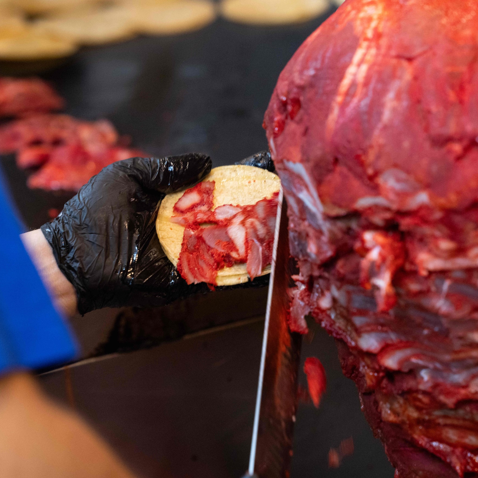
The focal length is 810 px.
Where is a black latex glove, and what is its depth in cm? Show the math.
Position in the image: (122, 234)
Endpoints: (82, 313), (160, 159)
Size in pixels = √((160 − 82)² + (313 − 159)²) = 173 px
Actual size ≈ 15.9 cm
Distance = focal length × actual size / size in pixels = 810 × 15.9 / 173 = 74.4 cm
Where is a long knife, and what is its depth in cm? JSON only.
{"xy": [275, 381], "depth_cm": 61.1}
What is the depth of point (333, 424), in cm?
69.1
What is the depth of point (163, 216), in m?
0.757
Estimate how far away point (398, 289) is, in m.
0.519
